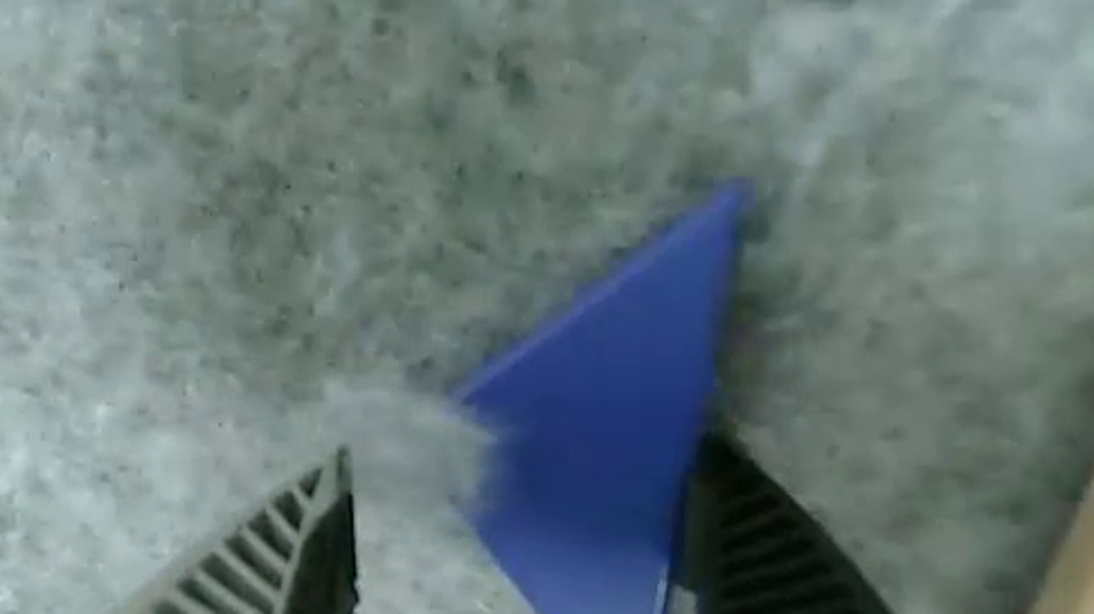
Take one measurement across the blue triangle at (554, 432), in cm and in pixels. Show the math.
Physical size ≈ 2.5 cm
Edge pixels: (478, 418), (690, 458)
Apparent size = √((690 - 478)² + (458 - 418)²) = 216 px
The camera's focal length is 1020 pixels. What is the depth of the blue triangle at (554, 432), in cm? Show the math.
Depth = focal length · physical size / apparent size = 1020 · 2.5 / 216 = 11.8 cm
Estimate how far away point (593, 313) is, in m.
0.114
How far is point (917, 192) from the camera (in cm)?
10.9
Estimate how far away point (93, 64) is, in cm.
12.4
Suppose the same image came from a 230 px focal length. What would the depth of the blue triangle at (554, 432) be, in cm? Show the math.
Depth = focal length · physical size / apparent size = 230 · 2.5 / 216 = 2.7 cm
